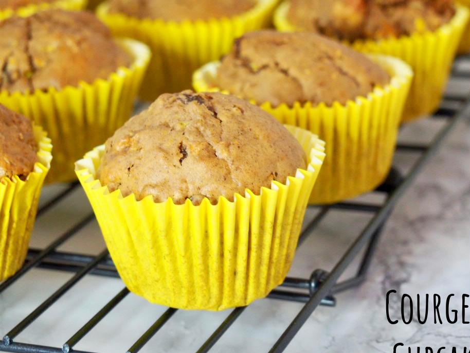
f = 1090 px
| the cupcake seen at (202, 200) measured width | 6.3 centimetres |
